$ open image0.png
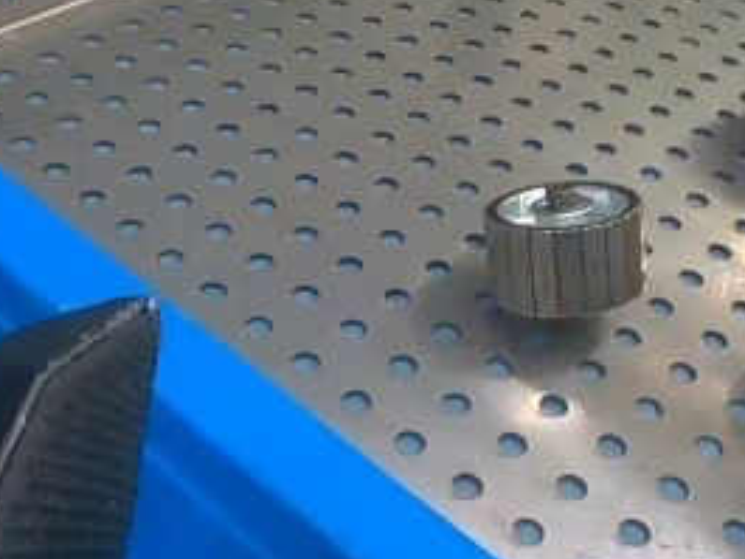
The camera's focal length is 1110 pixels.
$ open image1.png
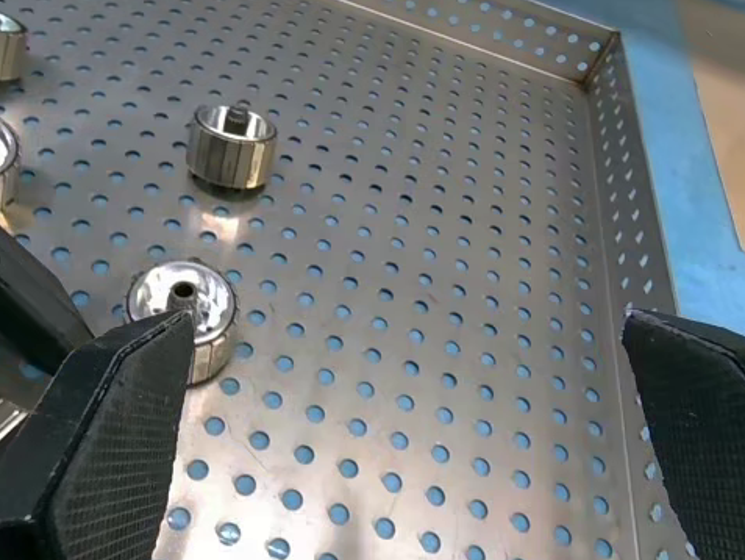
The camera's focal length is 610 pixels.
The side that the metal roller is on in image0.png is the right.
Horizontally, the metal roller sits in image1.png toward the left.
